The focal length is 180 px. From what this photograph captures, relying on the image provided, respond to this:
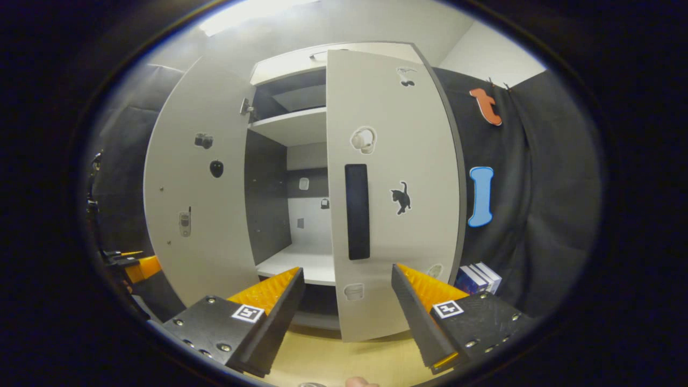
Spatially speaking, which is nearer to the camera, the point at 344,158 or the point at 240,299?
the point at 240,299

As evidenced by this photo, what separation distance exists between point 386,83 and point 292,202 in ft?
1.874

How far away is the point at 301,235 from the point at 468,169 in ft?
2.573

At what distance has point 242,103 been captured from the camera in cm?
32.3

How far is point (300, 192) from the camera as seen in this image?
0.660 m

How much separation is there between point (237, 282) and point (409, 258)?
15.55 inches

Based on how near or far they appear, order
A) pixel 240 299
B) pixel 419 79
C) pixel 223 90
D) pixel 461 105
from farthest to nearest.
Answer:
pixel 461 105, pixel 419 79, pixel 223 90, pixel 240 299

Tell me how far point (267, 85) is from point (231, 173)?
1.088ft

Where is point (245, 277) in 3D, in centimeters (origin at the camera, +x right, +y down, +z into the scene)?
(-25.0, 22.9, 34.1)

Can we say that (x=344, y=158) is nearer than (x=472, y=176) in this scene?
Yes

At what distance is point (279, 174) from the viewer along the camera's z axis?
60.3 centimetres

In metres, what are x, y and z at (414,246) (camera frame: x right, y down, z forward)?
(0.138, 0.109, 0.307)

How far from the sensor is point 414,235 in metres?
0.305

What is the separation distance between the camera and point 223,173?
30.1 cm

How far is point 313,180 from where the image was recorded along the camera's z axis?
65.0 centimetres

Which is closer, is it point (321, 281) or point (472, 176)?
point (321, 281)

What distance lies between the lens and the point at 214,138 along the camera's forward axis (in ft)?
0.847

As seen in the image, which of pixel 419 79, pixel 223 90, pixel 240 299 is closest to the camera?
pixel 240 299

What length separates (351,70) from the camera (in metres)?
0.300

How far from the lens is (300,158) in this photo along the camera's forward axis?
0.651m

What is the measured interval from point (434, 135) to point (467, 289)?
507 millimetres

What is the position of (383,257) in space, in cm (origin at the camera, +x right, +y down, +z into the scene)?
(7.6, 13.1, 30.9)

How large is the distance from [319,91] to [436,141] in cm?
43.3
